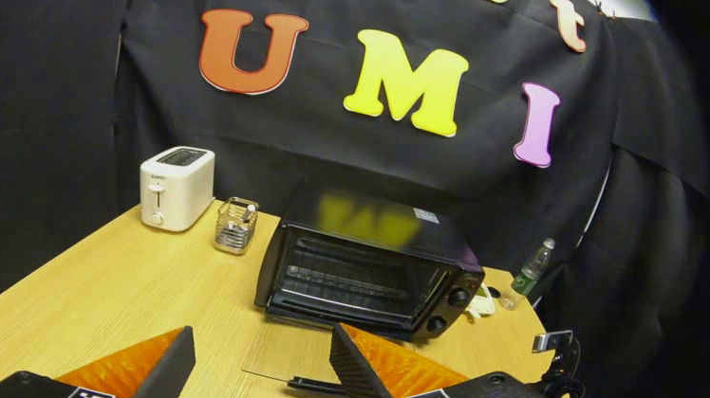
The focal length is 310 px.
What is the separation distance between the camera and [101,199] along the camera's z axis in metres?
0.701

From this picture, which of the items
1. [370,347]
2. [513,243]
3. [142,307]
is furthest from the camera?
[513,243]

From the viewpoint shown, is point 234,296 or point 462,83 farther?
point 462,83

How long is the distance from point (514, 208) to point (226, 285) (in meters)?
0.890

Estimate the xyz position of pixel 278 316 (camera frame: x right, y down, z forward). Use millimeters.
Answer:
(-110, 208, 428)

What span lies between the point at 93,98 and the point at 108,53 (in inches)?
6.33

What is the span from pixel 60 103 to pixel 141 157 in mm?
344

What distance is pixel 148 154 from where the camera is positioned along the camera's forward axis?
77.0 cm

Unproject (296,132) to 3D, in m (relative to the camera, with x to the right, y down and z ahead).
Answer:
(-0.156, -0.212, 0.813)

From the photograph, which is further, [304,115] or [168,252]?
[304,115]

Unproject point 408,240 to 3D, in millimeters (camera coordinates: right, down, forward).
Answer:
(80, 67, 436)

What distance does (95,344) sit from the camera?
24.5cm

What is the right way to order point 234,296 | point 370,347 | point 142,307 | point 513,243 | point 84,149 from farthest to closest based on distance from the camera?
point 513,243, point 84,149, point 234,296, point 142,307, point 370,347

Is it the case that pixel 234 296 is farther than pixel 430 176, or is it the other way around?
pixel 430 176

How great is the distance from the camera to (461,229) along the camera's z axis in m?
0.935

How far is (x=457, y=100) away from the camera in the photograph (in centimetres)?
81.7

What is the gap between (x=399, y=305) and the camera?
1.631 feet

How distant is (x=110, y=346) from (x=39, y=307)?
0.487 feet

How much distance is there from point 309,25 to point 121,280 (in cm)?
83.3

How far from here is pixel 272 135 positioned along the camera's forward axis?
2.657 ft

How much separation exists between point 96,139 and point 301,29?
0.699m

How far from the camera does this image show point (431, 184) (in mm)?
885

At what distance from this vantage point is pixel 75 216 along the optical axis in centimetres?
62.0
